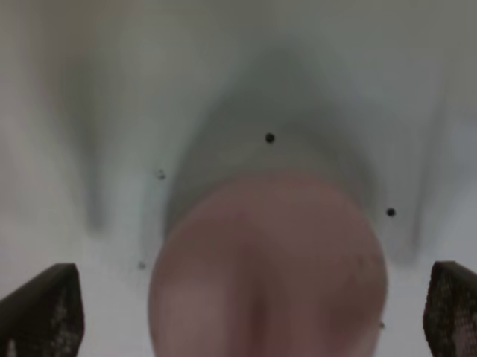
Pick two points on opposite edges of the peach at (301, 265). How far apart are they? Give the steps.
True size ≈ 6.3 cm
Endpoints: (156, 265), (384, 265)
Size in pixels = 384 - 156 = 228 px
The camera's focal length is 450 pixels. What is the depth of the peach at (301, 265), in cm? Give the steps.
Depth = focal length · true size / size in pixels = 450 · 6.3 / 228 = 12.4 cm
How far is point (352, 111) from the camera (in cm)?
12.9
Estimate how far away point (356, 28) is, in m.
0.122
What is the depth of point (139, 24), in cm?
12.3
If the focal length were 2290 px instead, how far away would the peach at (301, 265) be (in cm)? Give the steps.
Depth = focal length · true size / size in pixels = 2290 · 6.3 / 228 = 63.3 cm
